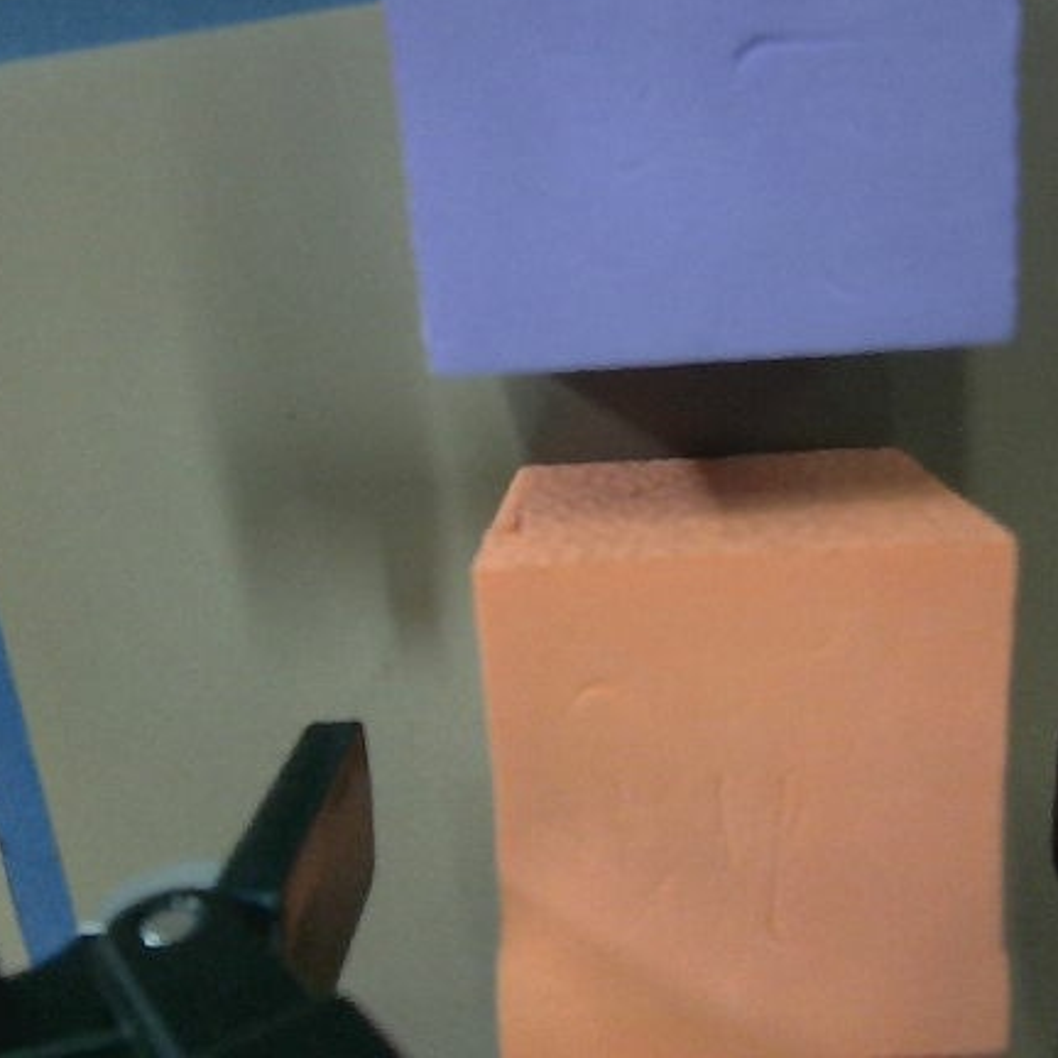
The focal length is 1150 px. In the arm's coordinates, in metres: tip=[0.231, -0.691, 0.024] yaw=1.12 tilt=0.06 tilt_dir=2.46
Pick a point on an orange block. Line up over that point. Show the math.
Orange block: at (748, 652)
Going straight down, the gripper lands at: (712, 744)
Error right in the image ≈ 0.003 m
Error up in the image ≈ 0.025 m
Image right, in the arm's axes = (cos(yaw), sin(yaw)) = (cos(1.12), sin(1.12)) = (0.436, 0.900)
Image up, in the arm's axes = (-sin(yaw), cos(yaw)) = (-0.900, 0.436)
Move = error right · image right + error up · image up = 0.003 · (0.436, 0.900) + 0.025 · (-0.900, 0.436) = (-0.021, 0.014) m
New position = tip + move = (0.231, -0.691) + (-0.021, 0.014) = (0.210, -0.677) m
Distance to move = √((-0.021)² + 0.014²) = 0.025 m
Already lined up (within 0.02 m)? 0.025 ≥ 0.02, so no
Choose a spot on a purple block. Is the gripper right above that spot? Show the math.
Purple block: at (711, 116)
Going straight down, the gripper lands at: (712, 744)
Error right in the image ≈ -0.001 m
Error up in the image ≈ 0.080 m
Image right, in the arm's axes = (cos(yaw), sin(yaw)) = (cos(1.12), sin(1.12)) = (0.436, 0.900)
Image up, in the arm's axes = (-sin(yaw), cos(yaw)) = (-0.900, 0.436)
Move = error right · image right + error up · image up = -0.001 · (0.436, 0.900) + 0.080 · (-0.900, 0.436) = (-0.072, 0.034) m
New position = tip + move = (0.231, -0.691) + (-0.072, 0.034) = (0.159, -0.657) m
Distance to move = √((-0.072)² + 0.034²) = 0.080 m
Lined up (within 0.02 m)? 0.080 ≥ 0.02, so no
